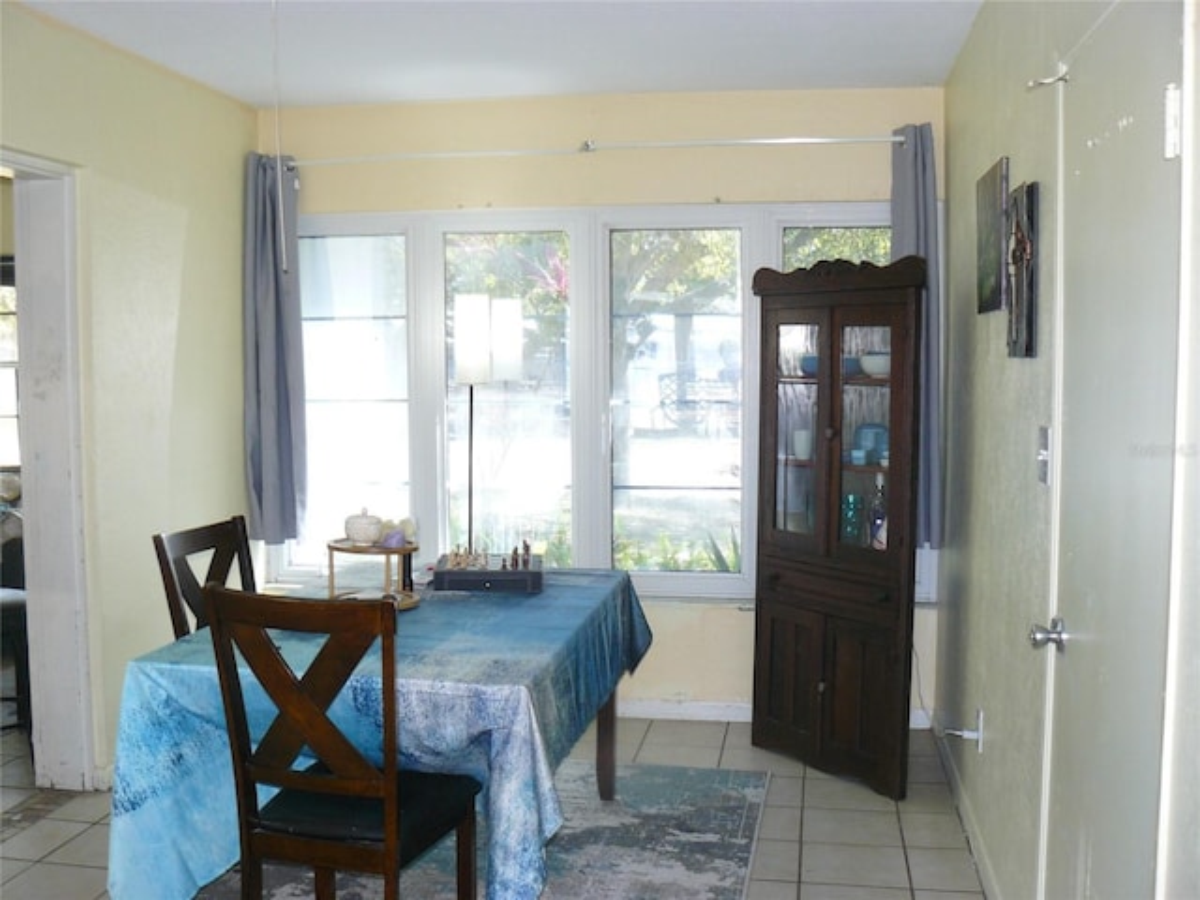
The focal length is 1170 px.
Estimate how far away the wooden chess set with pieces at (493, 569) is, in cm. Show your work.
Opposite edges: (432, 570), (543, 574)
Real span ≈ 33.6 cm
Span in pixels = √((543 - 432)² + (574 - 570)²) = 111 px
Distance from the camera = focal length × real span / span in pixels = 1170 × 33.6 / 111 = 354.2 cm
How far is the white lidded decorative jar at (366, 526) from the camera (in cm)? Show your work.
Opposite edges: (344, 526), (382, 526)
Real span ≈ 10.8 cm
Span in pixels = 382 - 344 = 38 px
Distance from the camera = focal length × real span / span in pixels = 1170 × 10.8 / 38 = 332.5 cm
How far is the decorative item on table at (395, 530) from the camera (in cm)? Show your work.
Opposite edges: (379, 532), (416, 532)
Real span ≈ 10.5 cm
Span in pixels = 416 - 379 = 37 px
Distance from the camera = focal length × real span / span in pixels = 1170 × 10.5 / 37 = 332.0 cm
